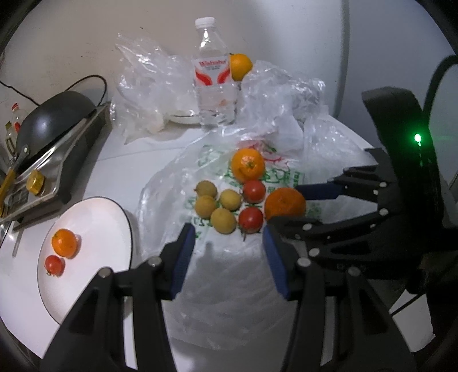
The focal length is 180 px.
> Which of these two is further from the camera: the smaller tomato @ (250, 217), the red tomato @ (253, 191)?
the red tomato
> Find the distance between the white plate @ (100, 222) and the camera. Report lengths in centimeters.
18.3 centimeters
> I'm wondering whether the smaller tomato @ (250, 217) is less wide than 1.1 centimeters. Write 1 for yes and 0 for no.
0
> How far is the smaller tomato @ (250, 217) away from the white plate @ (100, 222), in centimeters?
19.0 centimeters
